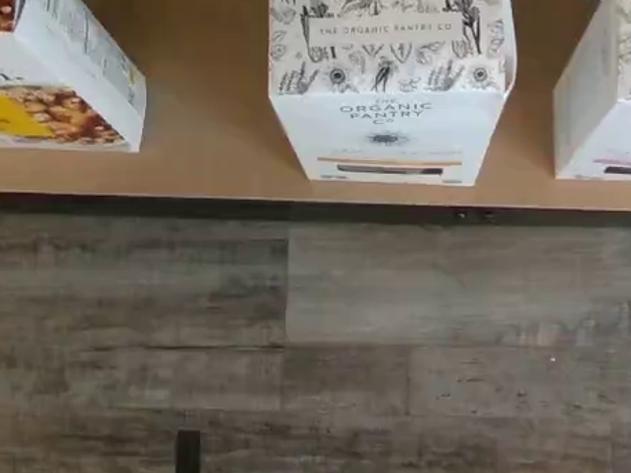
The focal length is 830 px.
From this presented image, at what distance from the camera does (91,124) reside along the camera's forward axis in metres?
0.55

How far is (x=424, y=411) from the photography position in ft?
2.07

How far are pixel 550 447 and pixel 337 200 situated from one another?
9.56 inches

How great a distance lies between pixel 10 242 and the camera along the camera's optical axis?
0.69 meters

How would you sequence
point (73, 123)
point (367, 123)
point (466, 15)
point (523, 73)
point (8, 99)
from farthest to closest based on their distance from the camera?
point (523, 73) → point (73, 123) → point (8, 99) → point (367, 123) → point (466, 15)

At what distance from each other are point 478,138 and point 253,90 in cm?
20.2

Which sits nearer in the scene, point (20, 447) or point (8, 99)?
point (8, 99)

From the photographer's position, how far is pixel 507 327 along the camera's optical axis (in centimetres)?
63.6

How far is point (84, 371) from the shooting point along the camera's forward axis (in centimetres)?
66.6

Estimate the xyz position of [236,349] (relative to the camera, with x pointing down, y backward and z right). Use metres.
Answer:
(0.089, -0.656, -0.062)

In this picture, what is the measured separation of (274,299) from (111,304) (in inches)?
5.16

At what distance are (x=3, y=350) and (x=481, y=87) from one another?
45.4cm

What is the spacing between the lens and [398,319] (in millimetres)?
647

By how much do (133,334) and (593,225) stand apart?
0.37 metres

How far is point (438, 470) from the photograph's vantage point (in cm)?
62.2

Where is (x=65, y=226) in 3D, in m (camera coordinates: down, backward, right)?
(-0.008, -0.690, -0.203)

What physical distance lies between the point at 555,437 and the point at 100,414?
0.35 meters

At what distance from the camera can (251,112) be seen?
613 millimetres

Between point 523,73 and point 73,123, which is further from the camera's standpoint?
point 523,73

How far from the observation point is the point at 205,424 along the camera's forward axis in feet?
2.12

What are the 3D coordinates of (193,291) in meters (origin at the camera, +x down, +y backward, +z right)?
(0.044, -0.669, -0.097)

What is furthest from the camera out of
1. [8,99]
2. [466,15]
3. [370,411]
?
[370,411]

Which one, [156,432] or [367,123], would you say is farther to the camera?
[156,432]
